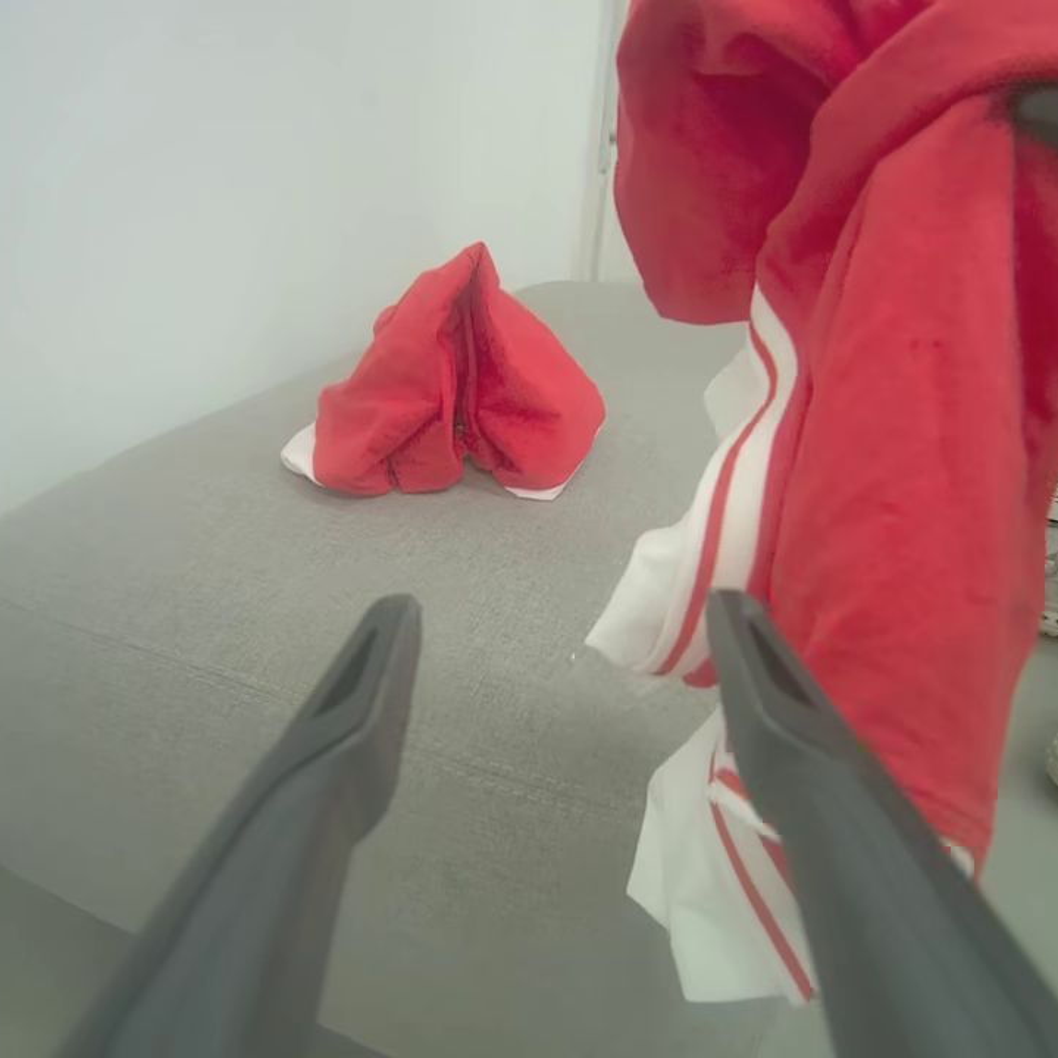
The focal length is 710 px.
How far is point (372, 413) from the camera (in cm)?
42.4
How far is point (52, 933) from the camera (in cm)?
54.5
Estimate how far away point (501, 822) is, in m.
0.31
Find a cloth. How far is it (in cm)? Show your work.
Location: (466, 387)
Endpoints: (371, 344), (562, 489)
Apparent size = sqrt((562 - 371)^2 + (489 - 344)^2) = 240 px
True size ≈ 14.2 cm
Depth = focal length * true size / apparent size = 710 * 14.2 / 240 = 42.0 cm
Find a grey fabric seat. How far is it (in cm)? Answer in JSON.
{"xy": [146, 612], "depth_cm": 36.9}
